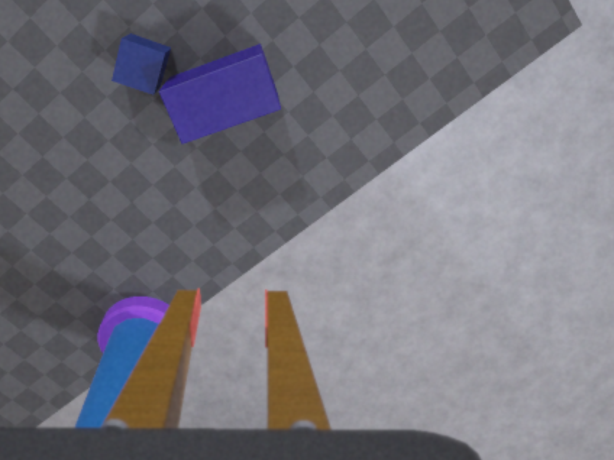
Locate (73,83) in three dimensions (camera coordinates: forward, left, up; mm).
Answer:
(427, 204, 128)

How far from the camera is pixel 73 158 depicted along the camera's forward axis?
1.502ft

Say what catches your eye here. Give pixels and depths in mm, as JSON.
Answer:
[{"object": "block", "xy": [220, 94], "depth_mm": 386}]

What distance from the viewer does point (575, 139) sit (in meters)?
1.436

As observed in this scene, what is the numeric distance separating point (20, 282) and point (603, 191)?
151.7cm

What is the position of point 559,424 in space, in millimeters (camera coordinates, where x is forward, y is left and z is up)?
(1936, -885, -684)

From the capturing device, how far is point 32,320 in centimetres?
53.3

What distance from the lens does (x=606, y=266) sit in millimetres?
1639

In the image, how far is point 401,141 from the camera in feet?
1.584

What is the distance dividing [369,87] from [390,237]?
108.9cm

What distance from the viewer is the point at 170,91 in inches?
14.98

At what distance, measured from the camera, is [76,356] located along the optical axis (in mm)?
560

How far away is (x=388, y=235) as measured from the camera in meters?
1.515
